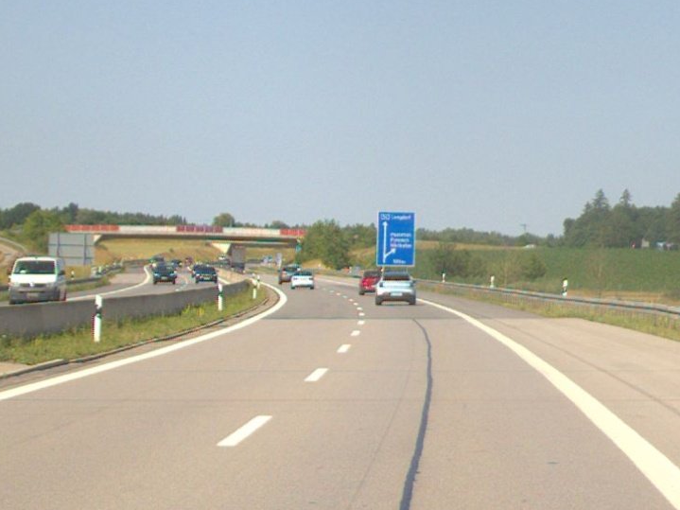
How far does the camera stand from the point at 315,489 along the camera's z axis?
2278 centimetres

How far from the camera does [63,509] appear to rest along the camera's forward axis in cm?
2081

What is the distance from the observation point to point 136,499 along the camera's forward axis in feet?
71.7

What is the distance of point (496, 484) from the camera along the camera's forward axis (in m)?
23.1

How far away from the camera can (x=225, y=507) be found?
20852 mm

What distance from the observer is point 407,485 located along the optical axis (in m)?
23.1
